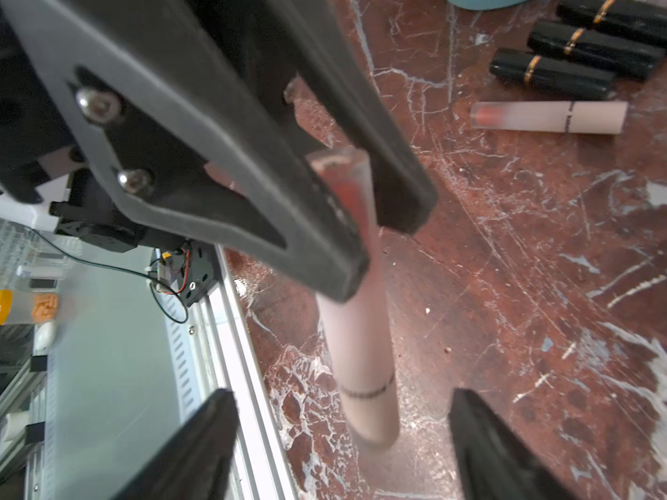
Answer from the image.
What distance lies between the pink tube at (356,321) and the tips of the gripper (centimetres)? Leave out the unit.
3.3
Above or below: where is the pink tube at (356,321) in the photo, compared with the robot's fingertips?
above
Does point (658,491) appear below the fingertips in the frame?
yes
